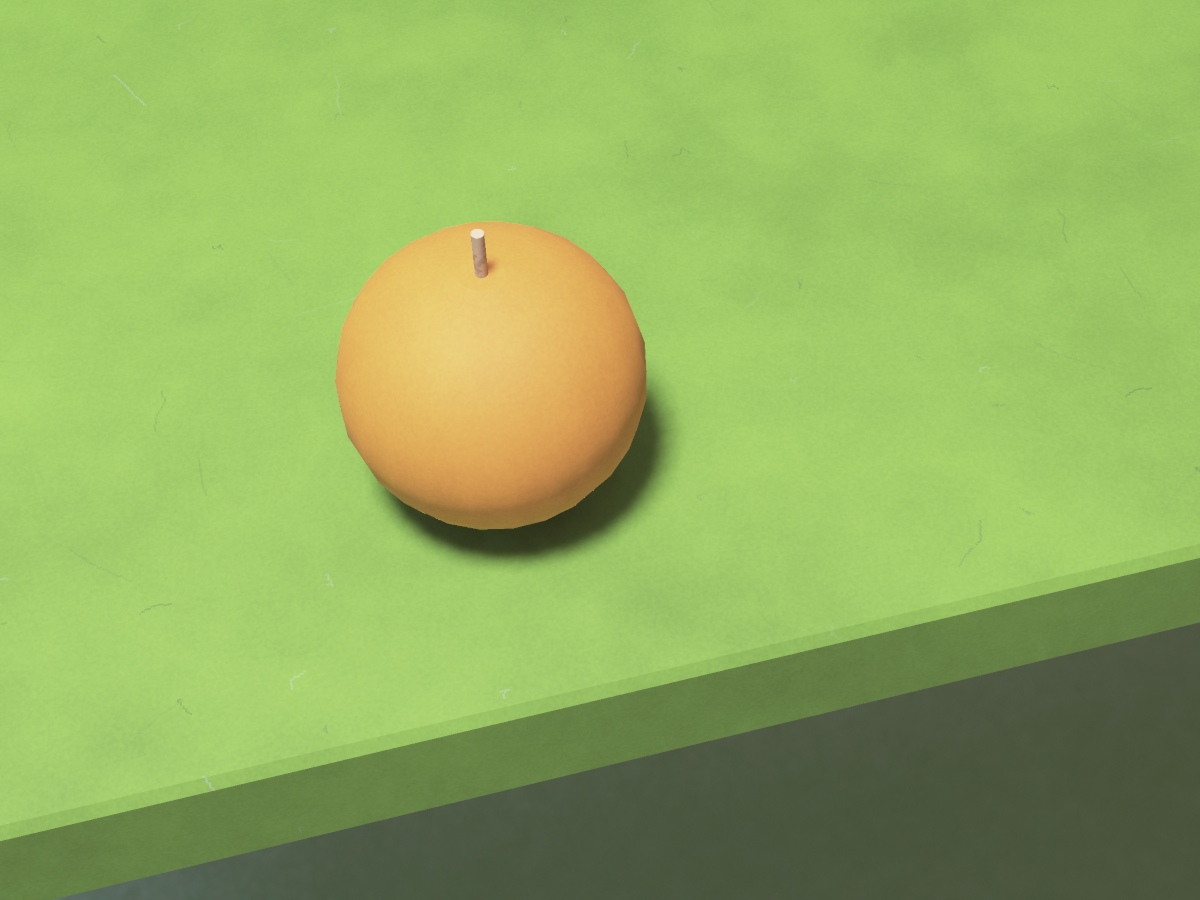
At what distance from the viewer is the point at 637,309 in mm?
395

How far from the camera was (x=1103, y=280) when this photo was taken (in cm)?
39.7

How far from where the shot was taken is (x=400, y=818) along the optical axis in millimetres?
1009

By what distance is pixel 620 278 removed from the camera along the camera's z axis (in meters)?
0.401

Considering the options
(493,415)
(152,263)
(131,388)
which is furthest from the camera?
(152,263)

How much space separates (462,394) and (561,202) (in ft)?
0.375

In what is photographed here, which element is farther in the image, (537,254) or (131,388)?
(131,388)

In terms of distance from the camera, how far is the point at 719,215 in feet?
1.357

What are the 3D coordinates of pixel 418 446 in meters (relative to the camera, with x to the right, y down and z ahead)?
(-0.033, -0.001, 0.321)

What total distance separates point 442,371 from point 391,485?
0.030m

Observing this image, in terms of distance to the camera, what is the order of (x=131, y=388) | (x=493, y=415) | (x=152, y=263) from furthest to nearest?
1. (x=152, y=263)
2. (x=131, y=388)
3. (x=493, y=415)

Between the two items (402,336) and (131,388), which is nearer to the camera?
(402,336)

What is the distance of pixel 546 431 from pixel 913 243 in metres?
0.128

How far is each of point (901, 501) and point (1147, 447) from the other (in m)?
0.054

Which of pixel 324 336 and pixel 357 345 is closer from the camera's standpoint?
pixel 357 345

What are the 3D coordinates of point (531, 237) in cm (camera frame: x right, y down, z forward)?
(-1.3, -4.1, 33.4)

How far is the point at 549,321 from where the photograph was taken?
0.320 m

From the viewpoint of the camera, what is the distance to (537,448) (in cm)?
32.0

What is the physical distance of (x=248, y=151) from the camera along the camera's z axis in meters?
0.432

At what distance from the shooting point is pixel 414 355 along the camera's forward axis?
318 millimetres

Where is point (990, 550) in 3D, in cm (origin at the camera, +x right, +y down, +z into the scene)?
(7.8, 2.0, 35.0)
